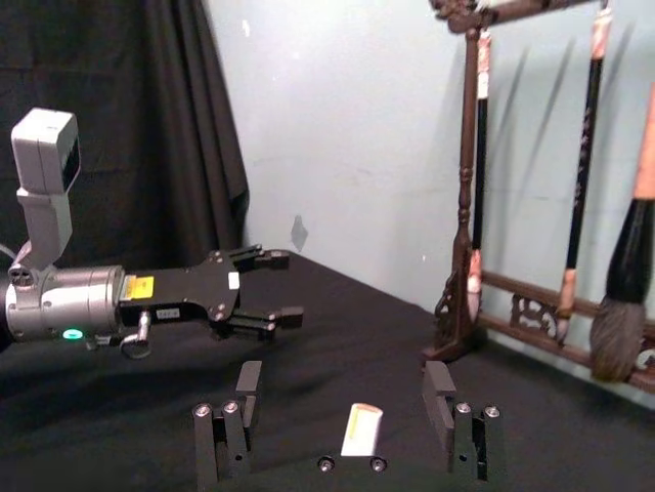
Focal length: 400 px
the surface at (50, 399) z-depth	42 cm.
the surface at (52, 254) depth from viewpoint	28 cm.
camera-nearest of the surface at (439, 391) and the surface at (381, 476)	The surface at (381, 476).
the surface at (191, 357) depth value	48 cm.
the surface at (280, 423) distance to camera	37 cm.
